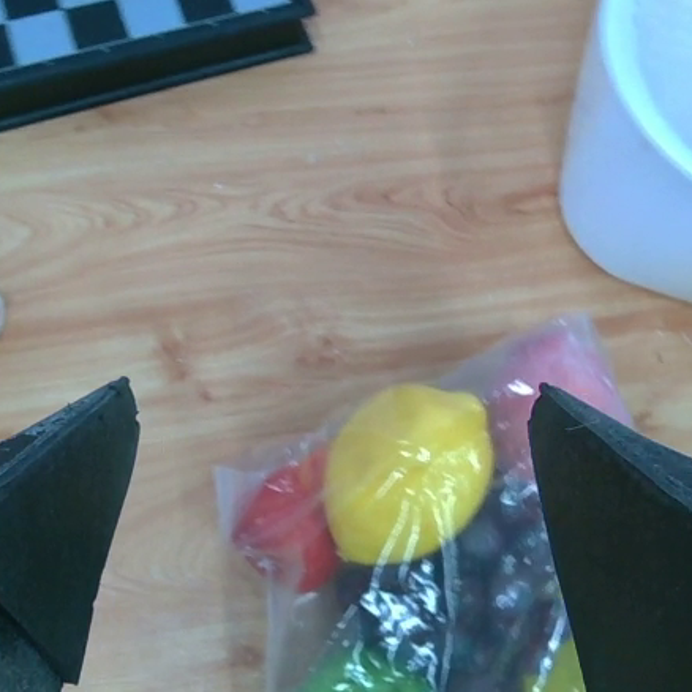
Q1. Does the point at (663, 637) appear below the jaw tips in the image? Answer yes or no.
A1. Yes.

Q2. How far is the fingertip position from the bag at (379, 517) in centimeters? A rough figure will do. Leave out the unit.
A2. 15

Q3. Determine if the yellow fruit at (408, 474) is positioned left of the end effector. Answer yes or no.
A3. No.

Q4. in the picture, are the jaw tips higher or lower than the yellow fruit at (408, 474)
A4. Higher.

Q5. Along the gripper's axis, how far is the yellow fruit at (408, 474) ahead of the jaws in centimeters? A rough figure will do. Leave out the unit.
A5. 5

